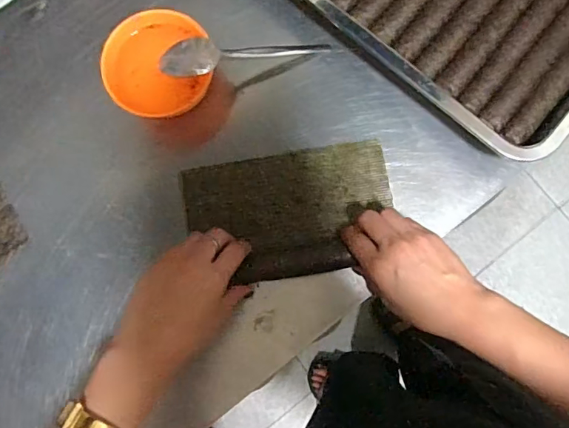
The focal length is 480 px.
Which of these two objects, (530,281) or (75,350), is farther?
(530,281)

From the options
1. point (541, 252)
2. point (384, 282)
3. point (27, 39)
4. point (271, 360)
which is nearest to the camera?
point (384, 282)

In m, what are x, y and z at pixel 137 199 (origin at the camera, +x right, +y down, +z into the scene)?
(-0.146, -0.014, 0.492)

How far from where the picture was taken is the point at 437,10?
467mm

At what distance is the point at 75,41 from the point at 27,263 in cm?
23.5

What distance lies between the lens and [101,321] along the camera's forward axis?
0.472m

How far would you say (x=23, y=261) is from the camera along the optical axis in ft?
1.607

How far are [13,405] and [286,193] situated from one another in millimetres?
327

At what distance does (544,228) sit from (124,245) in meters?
1.163

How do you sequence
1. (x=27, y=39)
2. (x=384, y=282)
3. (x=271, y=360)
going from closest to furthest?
(x=384, y=282) → (x=271, y=360) → (x=27, y=39)

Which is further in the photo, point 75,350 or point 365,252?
point 75,350

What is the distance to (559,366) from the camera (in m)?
0.320

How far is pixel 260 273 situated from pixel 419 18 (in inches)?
11.72

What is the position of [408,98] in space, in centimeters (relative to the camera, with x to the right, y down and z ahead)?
(12.6, -11.7, 47.8)

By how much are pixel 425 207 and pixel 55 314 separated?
1.229 feet

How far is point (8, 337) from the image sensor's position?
48.3 cm

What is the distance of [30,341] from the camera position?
480mm

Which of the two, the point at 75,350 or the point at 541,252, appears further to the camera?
the point at 541,252

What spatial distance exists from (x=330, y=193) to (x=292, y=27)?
18.7 centimetres

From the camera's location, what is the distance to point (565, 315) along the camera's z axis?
1231mm

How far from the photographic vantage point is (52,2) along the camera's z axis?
53.0 cm

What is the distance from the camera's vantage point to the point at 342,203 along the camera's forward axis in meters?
0.470

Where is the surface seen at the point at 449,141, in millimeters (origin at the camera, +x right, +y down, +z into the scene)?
(165, -72, 469)
